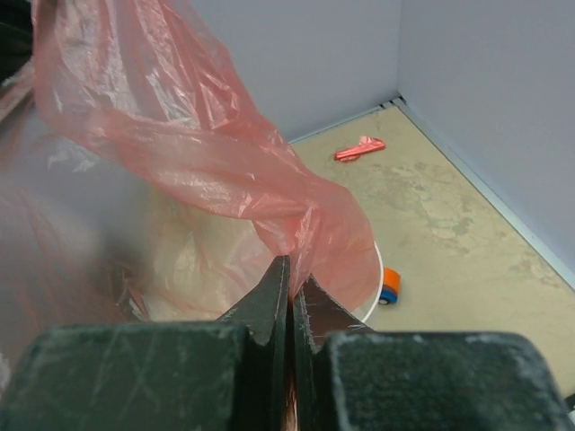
In the comparison between the point at x=509, y=113 and the point at x=400, y=109, the closer to the camera is the point at x=509, y=113.
In the comparison between the point at x=423, y=273 and the point at x=547, y=71, the closer to the camera is the point at x=547, y=71.
In the comparison between the point at x=301, y=145 and the point at x=395, y=313, the closer to the camera is the point at x=395, y=313.
